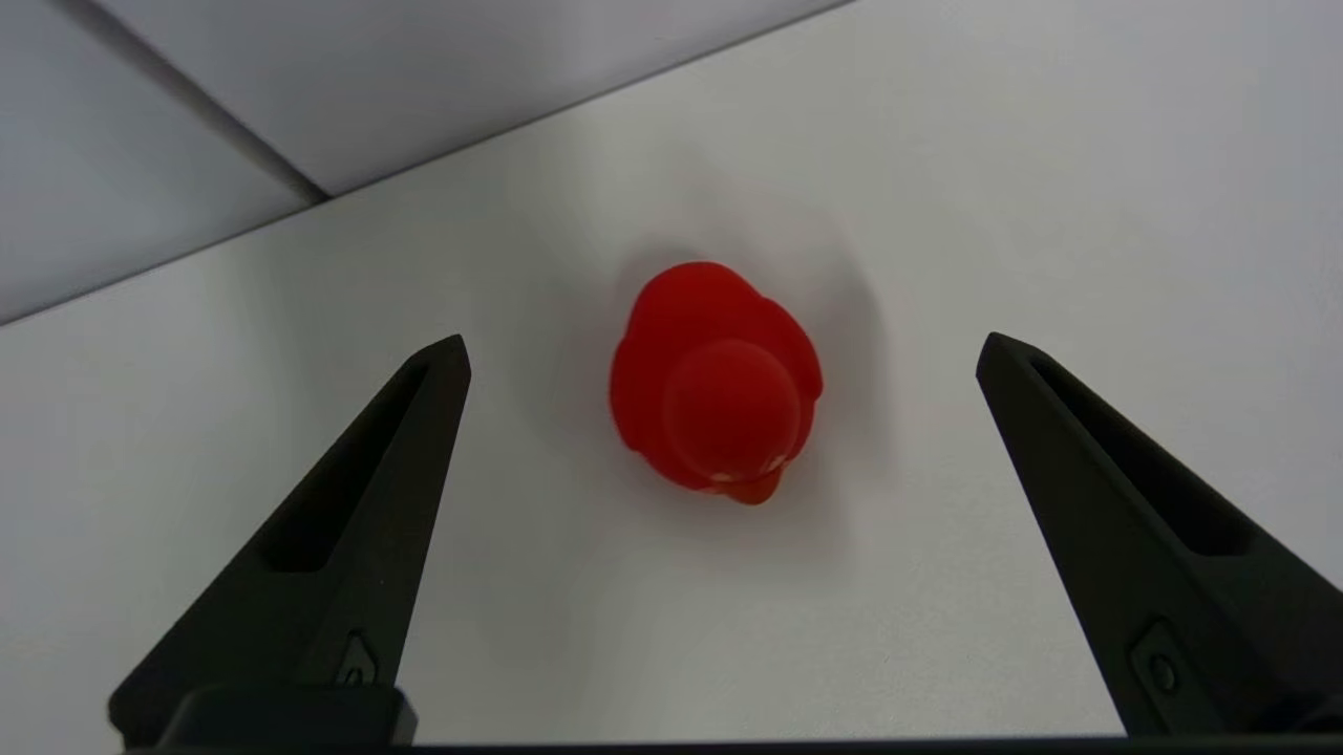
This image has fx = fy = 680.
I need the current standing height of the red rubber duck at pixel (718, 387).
40 millimetres
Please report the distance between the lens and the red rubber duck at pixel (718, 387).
134 millimetres
